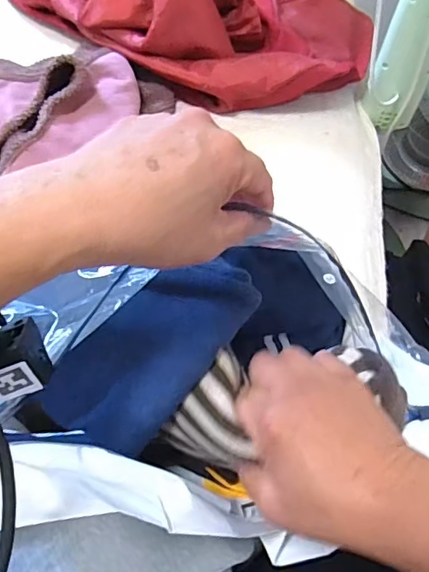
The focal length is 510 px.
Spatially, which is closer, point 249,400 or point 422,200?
point 249,400

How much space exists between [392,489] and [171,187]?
0.191m

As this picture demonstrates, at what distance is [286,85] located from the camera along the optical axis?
71.0 cm

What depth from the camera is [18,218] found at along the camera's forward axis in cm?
20.0

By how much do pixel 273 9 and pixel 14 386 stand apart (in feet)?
2.623

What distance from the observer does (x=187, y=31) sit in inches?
27.66

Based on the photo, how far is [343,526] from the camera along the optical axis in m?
0.276

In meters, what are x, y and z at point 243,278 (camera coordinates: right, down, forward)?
(0.020, -0.006, 0.358)

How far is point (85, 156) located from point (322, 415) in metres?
0.188

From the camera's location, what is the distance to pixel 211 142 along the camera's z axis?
240mm

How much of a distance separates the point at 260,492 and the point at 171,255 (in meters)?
0.163

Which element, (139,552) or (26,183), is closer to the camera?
(26,183)

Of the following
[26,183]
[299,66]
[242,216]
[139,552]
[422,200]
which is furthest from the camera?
[422,200]

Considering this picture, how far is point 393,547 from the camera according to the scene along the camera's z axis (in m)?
0.265

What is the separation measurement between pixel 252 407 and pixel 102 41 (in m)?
0.687

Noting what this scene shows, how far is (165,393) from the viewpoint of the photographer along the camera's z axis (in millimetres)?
337

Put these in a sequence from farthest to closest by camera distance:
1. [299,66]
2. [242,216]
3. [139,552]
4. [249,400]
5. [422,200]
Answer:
[422,200] > [299,66] > [139,552] > [249,400] > [242,216]

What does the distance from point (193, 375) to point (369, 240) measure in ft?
1.452

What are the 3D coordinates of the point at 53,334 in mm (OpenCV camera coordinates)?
(-101, 30, 323)

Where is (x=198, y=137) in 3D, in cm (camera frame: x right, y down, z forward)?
(-0.8, -7.1, 24.0)

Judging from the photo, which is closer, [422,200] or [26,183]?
[26,183]

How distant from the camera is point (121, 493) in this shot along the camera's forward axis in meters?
0.290

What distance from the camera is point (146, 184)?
22.1 cm
